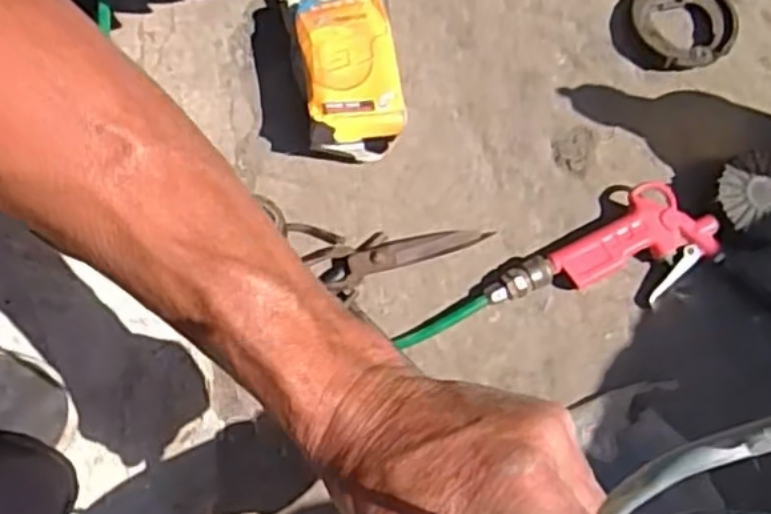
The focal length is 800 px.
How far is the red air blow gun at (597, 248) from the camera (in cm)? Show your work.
Edges: (490, 304), (671, 187)
Physical span ≈ 16.4 cm
Span in the image = √((671 − 490)² + (304 − 187)²) = 216 px
Depth = focal length × physical span / span in the image = 800 × 16.4 / 216 = 60.7 cm
